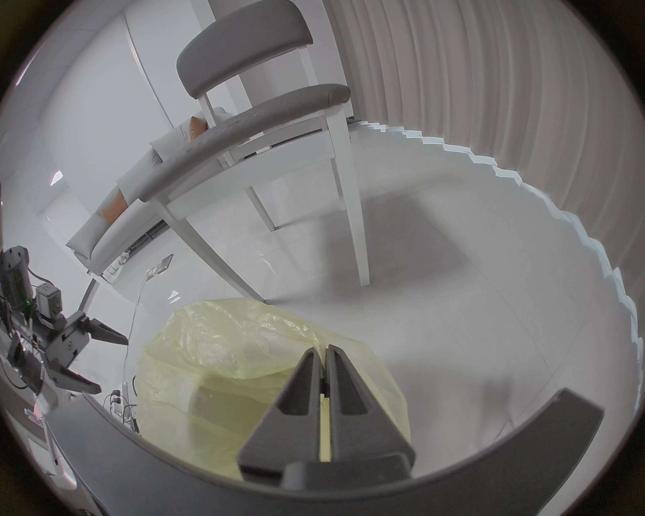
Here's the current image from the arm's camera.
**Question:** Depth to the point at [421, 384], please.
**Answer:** 28.6cm

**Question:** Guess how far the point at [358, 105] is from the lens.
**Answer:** 158.1cm

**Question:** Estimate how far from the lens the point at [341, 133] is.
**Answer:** 19.8cm

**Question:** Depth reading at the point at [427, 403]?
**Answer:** 25.7cm

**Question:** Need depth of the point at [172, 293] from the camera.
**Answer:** 71.0cm

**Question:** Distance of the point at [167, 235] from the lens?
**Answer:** 123.8cm

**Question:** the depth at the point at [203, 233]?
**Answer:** 99.3cm

